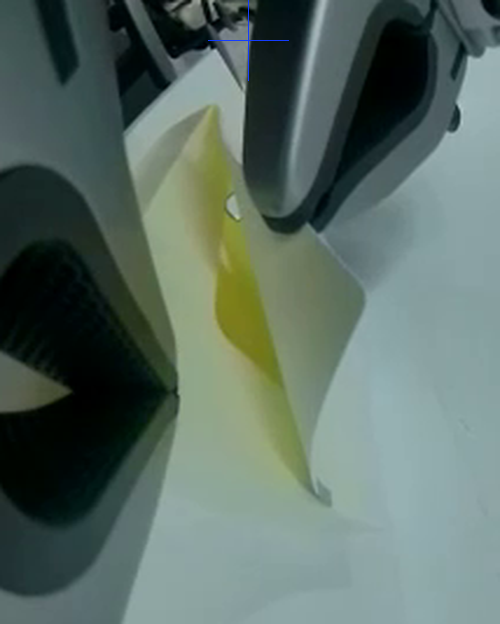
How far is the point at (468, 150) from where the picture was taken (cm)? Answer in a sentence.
Looking through the camera, the point at (468, 150) is about 104.4 centimetres away.

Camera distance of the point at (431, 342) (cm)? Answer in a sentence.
Seen from the camera, the point at (431, 342) lies at a depth of 67.6 centimetres.

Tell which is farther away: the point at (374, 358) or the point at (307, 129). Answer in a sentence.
In this photo, of the point at (374, 358) and the point at (307, 129), the more distant one is the point at (374, 358).

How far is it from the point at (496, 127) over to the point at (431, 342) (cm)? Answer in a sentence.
distance from the point at (496, 127) to the point at (431, 342) is roughly 97.6 centimetres

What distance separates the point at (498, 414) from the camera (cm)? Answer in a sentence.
The z-distance from the camera to the point at (498, 414) is 50.0 centimetres.

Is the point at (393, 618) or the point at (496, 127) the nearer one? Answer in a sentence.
Between the point at (393, 618) and the point at (496, 127), the one closer to the camera is the point at (393, 618).

